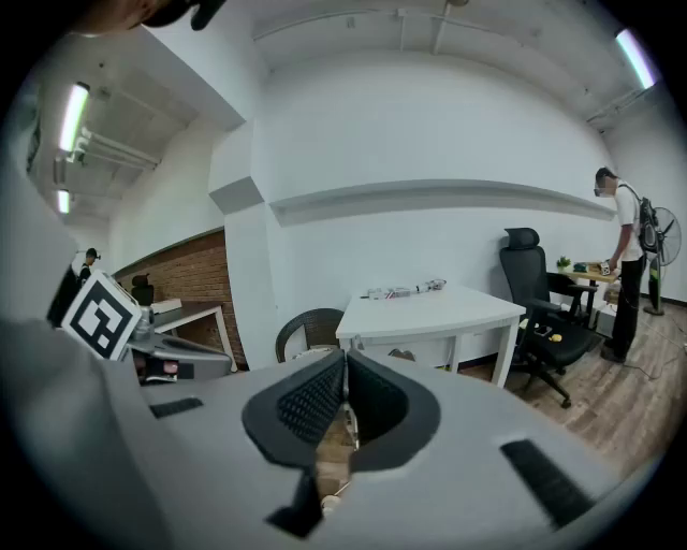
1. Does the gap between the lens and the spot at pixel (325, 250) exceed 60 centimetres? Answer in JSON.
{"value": true}
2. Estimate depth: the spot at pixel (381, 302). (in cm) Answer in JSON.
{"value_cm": 92.1}
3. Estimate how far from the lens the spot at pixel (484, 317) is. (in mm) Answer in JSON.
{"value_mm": 502}
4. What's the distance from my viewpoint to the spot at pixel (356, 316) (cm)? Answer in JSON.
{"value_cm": 73.6}
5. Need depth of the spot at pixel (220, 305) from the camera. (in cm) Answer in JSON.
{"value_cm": 133.8}
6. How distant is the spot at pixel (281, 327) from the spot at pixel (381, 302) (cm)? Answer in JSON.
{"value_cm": 72.5}
